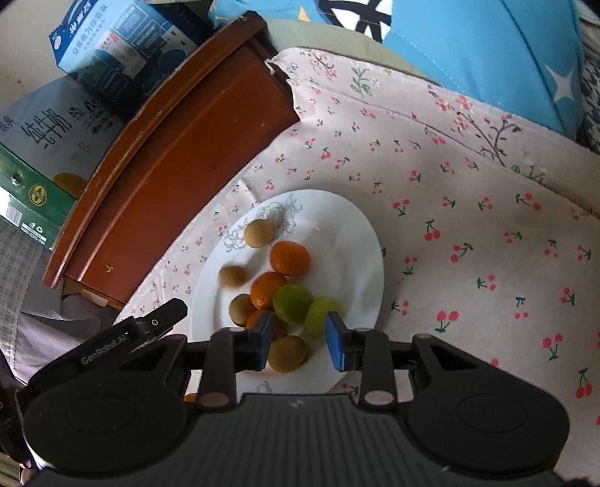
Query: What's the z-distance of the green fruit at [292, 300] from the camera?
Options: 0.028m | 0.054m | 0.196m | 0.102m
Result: 0.196m
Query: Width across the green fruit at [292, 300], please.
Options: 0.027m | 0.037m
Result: 0.027m
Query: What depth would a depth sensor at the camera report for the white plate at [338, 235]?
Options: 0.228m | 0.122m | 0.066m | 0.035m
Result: 0.228m
